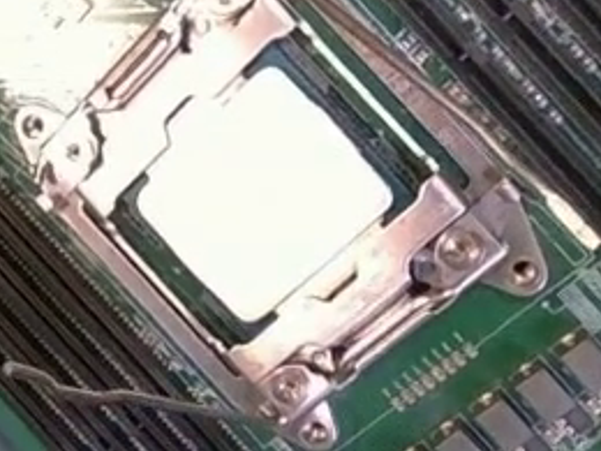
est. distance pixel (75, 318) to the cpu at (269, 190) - 2.2 in.
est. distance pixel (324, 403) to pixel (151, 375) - 1.6 in.
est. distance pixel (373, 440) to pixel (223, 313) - 1.7 in.
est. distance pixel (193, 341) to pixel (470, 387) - 2.4 in.
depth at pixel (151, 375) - 8.1 in.
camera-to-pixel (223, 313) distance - 7.9 in.
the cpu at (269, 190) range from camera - 7.5 in.
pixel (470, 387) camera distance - 7.9 in.
